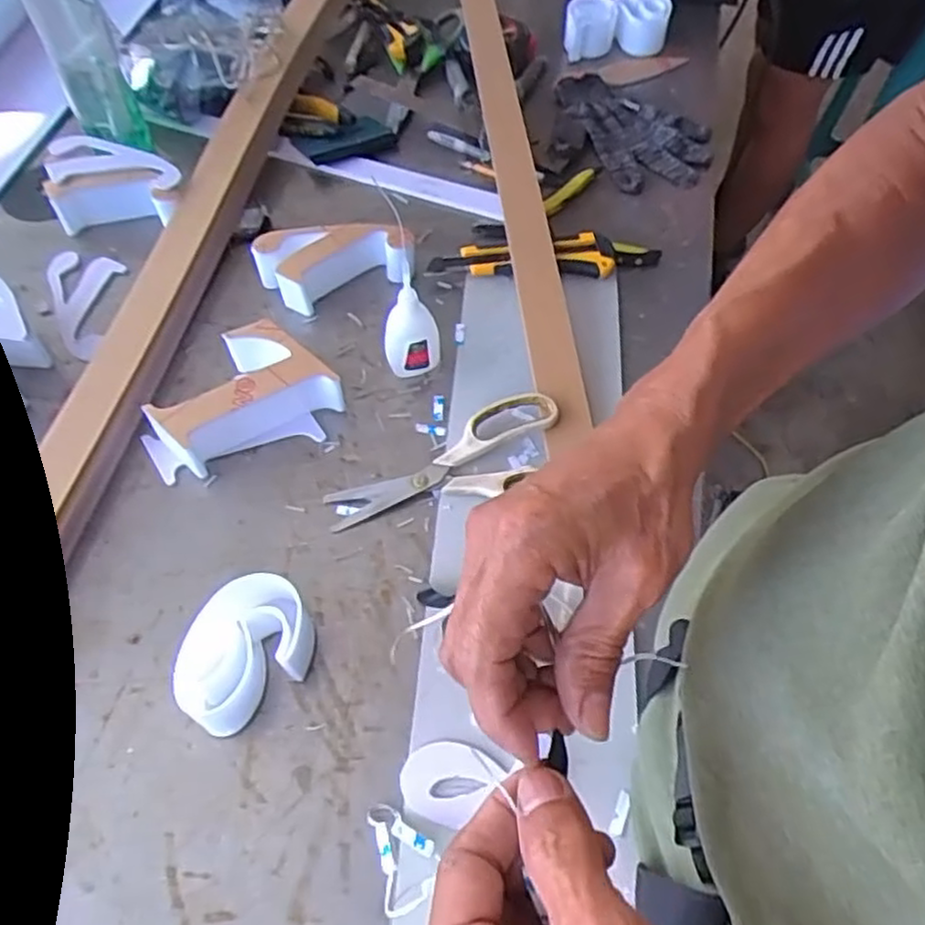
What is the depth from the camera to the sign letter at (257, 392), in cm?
56.5
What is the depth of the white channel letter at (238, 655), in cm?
46.0
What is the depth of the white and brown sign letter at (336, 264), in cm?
65.0
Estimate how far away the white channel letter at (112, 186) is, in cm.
69.5
